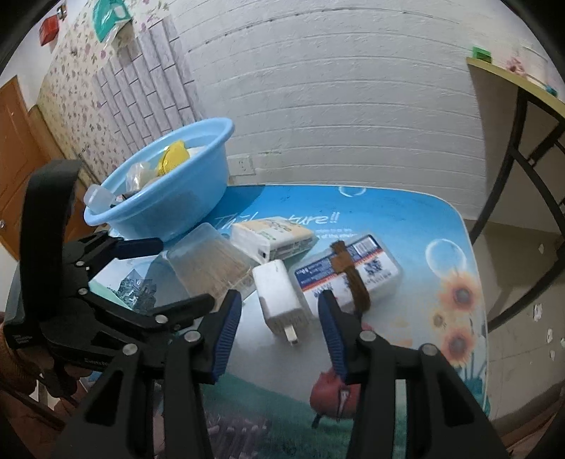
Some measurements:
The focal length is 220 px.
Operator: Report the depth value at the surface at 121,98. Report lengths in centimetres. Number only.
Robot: 63.0
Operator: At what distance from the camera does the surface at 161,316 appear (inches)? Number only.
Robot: 4.3
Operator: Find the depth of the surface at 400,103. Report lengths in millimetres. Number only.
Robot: 466
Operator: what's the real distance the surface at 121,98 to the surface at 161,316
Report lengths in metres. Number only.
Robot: 1.076
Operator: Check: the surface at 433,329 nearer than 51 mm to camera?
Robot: No.
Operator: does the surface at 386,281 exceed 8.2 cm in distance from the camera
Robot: Yes.
